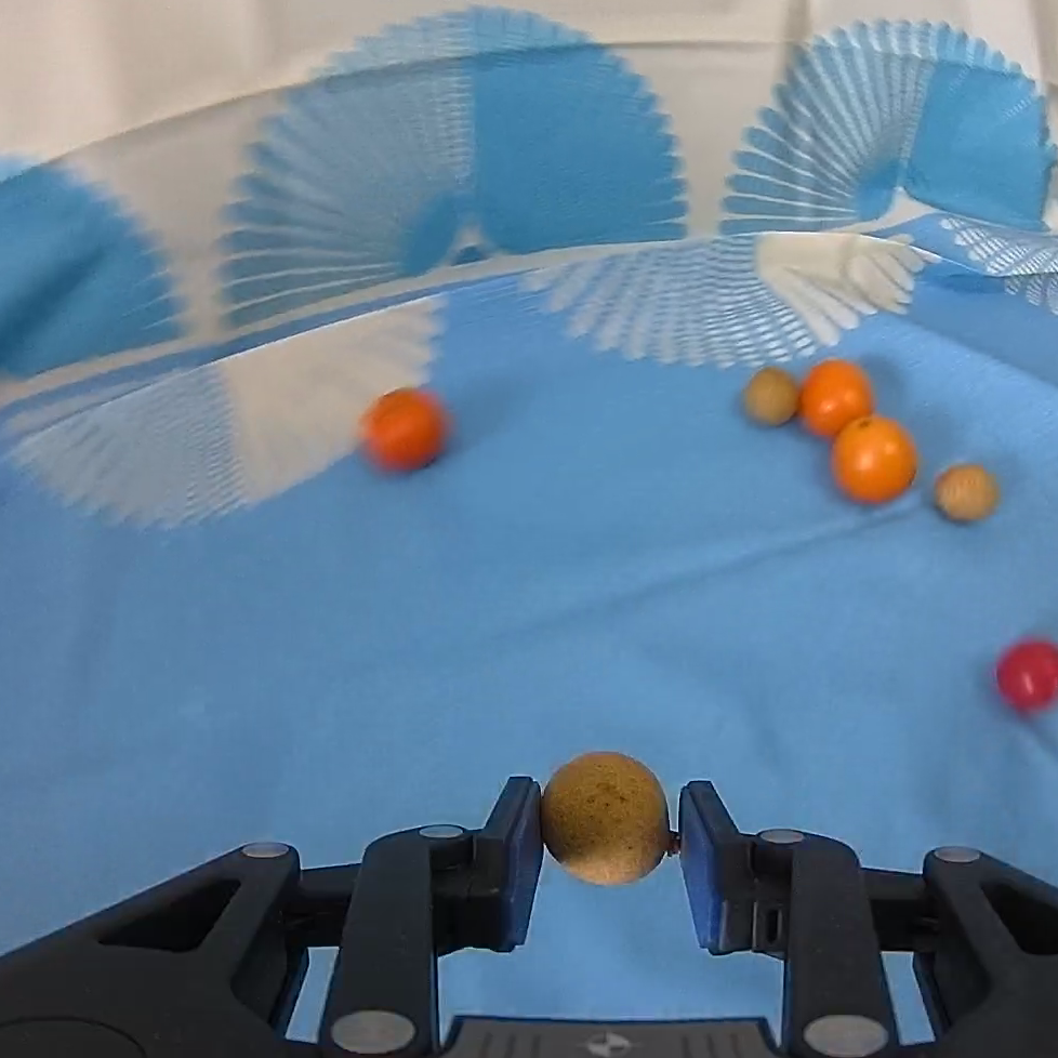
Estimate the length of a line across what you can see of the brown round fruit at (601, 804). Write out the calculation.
Real size ≈ 2.3 cm
Edge pixels: (589, 753), (621, 885)
Size in the image = √((621 − 589)² + (885 − 753)²) = 136 px
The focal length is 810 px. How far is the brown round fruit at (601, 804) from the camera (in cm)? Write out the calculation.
Distance from the camera = focal length × real size / size in the image = 810 × 2.3 / 136 = 13.7 cm
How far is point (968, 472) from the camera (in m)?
0.332
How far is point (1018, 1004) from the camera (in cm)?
6.1
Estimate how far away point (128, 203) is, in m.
0.321
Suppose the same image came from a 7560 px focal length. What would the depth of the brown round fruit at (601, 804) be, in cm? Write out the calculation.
Distance from the camera = focal length × real size / size in the image = 7560 × 2.3 / 136 = 127.9 cm
